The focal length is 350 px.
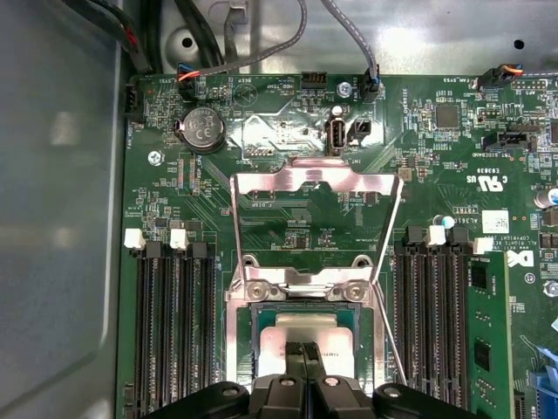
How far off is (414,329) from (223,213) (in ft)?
0.351

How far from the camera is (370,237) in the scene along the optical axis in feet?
0.556

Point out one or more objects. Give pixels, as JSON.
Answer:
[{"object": "thin wire lever", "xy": [390, 327]}, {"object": "cpu cover", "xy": [316, 181]}]

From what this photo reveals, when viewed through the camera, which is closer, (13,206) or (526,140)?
(13,206)

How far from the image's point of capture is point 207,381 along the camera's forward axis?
16.4cm

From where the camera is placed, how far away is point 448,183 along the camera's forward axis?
0.564 feet

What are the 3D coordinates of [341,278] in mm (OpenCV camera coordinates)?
(29, 29, 160)

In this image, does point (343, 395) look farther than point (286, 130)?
No

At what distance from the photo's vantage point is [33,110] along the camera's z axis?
4.48 inches

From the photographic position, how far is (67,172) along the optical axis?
5.20 inches

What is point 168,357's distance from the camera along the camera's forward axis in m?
0.164

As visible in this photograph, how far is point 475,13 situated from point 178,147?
0.181 metres

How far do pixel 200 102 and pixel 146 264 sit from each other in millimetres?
85

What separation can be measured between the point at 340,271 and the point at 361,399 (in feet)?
0.223

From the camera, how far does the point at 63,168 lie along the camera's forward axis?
0.130m

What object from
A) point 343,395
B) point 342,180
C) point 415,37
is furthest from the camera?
point 415,37

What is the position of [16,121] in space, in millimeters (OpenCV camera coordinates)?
(-81, -29, 106)

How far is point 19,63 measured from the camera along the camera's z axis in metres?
0.108
